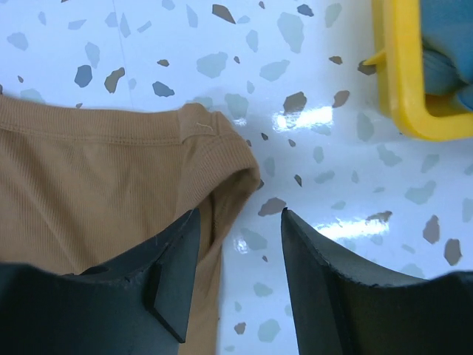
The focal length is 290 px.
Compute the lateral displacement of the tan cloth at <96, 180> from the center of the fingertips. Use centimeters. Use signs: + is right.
-10.4

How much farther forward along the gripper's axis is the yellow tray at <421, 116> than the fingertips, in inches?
1.2

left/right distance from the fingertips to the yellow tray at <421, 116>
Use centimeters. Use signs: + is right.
8.7

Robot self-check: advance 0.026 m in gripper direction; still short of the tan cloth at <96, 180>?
yes

